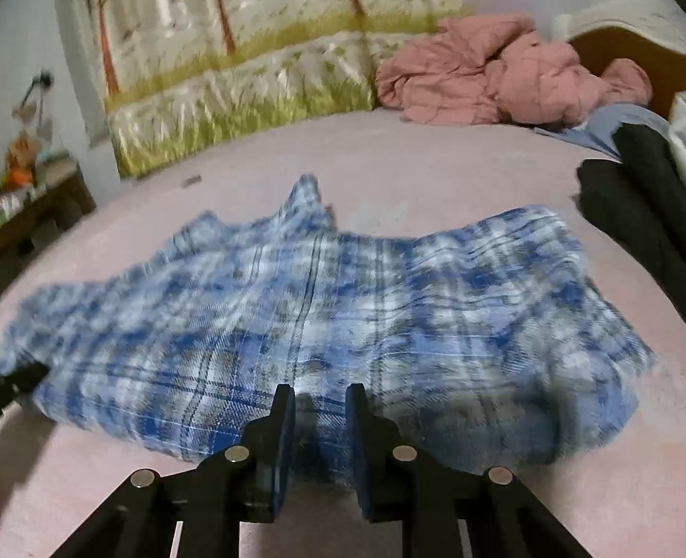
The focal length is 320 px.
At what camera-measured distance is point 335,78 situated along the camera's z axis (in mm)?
965

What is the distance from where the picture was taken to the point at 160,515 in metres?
0.049

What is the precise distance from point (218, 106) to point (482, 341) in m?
1.291

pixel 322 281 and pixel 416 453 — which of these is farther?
pixel 322 281

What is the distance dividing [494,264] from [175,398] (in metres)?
0.195

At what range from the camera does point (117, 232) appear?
522mm

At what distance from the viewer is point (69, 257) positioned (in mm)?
511

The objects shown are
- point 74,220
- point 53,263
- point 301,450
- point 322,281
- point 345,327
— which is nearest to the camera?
point 301,450

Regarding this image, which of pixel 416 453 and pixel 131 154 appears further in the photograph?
pixel 131 154

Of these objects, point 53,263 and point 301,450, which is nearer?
point 301,450

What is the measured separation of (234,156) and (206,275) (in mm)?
706

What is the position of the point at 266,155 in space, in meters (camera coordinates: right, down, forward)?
(-0.180, -0.304, 0.709)

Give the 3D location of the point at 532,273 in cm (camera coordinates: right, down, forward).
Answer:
(10.4, -0.6, 15.0)

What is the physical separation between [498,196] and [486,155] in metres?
0.180

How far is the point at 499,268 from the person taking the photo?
0.561 ft

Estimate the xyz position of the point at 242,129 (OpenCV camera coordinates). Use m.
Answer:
(-0.387, -0.612, 1.120)

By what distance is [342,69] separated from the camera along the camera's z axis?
93.6 cm

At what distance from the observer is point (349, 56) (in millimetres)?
894

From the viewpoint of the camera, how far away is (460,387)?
115 millimetres

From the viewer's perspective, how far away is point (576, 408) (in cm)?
8.4

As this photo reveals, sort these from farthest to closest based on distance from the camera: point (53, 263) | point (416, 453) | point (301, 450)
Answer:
1. point (53, 263)
2. point (301, 450)
3. point (416, 453)

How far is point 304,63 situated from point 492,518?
123.6cm
